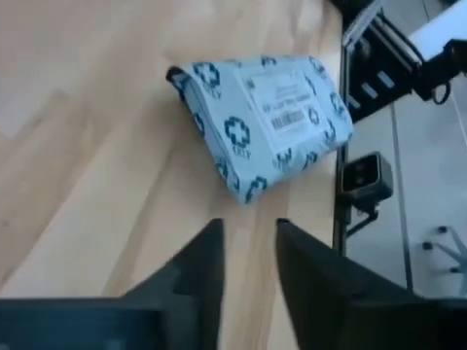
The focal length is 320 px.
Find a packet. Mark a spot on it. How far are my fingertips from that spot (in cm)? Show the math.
Where the fingertips would meet: at (251, 232), depth ≈ 11.0 cm
Packet: at (261, 115), depth ≈ 24.5 cm
Ahead = object depth - fingertip depth = 24.5 - 11.0 = 13.5 cm
Right of the fingertips ≈ 2.0 cm
Down from the fingertips ≈ -6.8 cm
Straight-line distance = √(ahead² + right² + down²) = √(13.5² + 2.0² + (-6.8)²) = 15.2 cm
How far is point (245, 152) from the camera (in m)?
0.228
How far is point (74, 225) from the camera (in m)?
0.204
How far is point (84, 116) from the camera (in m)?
0.233
